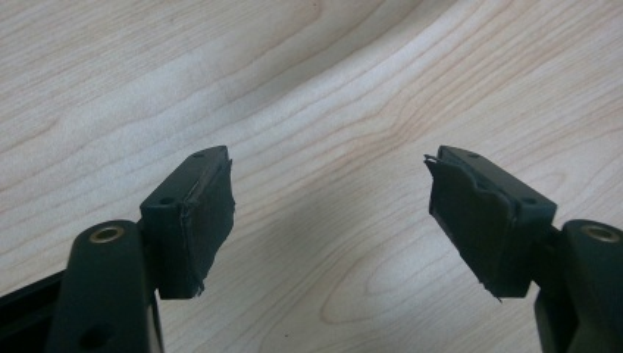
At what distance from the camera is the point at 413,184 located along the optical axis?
140 mm

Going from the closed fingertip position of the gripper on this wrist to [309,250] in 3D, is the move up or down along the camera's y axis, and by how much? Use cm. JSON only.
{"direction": "down", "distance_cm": 2.4}

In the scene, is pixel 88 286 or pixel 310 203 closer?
pixel 88 286

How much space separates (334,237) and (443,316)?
0.056 m

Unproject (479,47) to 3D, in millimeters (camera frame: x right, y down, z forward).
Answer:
(80, -61, 151)

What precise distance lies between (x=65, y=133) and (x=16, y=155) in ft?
0.069

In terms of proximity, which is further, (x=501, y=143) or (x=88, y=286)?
(x=501, y=143)

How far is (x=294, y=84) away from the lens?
0.144m

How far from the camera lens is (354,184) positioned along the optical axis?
0.139m

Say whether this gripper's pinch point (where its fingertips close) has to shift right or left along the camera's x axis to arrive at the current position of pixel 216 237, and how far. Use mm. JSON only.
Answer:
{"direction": "left", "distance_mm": 36}

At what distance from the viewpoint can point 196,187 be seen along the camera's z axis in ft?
0.262

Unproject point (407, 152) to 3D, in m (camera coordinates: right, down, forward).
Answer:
(0.043, -0.011, 0.142)

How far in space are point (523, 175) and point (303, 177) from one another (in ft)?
0.326

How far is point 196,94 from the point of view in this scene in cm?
14.1

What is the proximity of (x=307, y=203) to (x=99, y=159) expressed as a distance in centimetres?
9.1

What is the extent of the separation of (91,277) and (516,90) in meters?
0.174

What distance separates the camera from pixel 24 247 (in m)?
0.129

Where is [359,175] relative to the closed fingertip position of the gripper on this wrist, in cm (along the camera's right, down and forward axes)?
(1.1, -0.8, 2.6)

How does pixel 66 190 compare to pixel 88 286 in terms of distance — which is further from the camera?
pixel 66 190

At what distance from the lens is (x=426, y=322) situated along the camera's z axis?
5.21 inches

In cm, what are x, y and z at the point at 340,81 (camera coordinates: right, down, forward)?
(1.3, -4.3, 14.5)

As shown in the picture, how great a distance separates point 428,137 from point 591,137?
78 millimetres

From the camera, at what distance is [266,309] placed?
13.0cm

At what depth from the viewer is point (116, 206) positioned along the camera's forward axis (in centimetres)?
13.3

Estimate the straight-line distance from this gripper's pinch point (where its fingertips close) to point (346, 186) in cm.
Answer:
2.6
